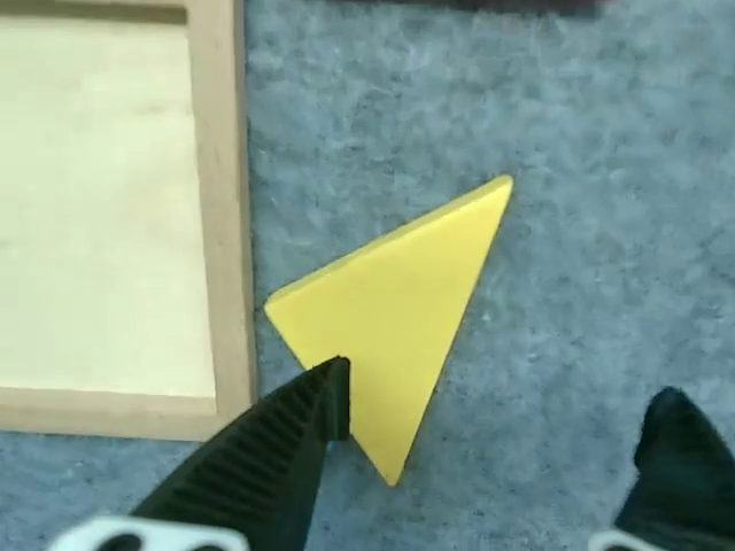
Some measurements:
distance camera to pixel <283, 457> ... 9.1 cm.
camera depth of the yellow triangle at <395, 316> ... 12.8 cm.
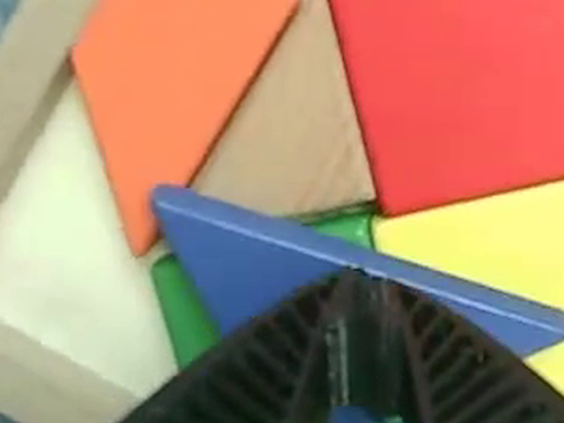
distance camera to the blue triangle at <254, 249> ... 12.6 cm.
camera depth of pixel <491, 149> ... 12.5 cm.
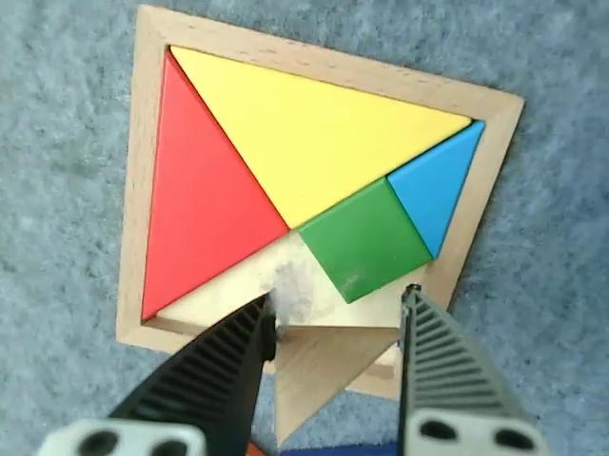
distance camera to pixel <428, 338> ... 9.8 cm.
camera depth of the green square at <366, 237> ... 14.8 cm.
